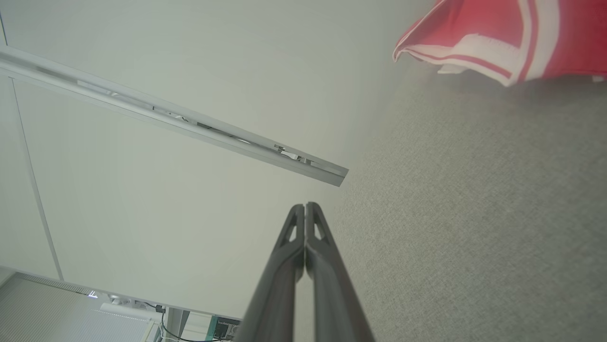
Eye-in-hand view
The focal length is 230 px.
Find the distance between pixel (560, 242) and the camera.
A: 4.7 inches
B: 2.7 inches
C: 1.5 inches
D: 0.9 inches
A
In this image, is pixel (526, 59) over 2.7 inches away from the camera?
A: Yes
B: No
A
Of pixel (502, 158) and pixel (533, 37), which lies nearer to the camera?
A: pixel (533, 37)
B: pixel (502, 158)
A
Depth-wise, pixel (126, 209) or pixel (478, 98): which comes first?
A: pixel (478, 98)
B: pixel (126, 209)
A
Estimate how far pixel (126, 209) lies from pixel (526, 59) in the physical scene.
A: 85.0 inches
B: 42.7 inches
B
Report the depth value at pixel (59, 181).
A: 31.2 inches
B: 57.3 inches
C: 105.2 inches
A
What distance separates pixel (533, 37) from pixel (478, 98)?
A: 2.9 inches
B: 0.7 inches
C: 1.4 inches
A
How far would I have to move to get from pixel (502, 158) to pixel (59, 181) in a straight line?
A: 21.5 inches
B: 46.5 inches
B
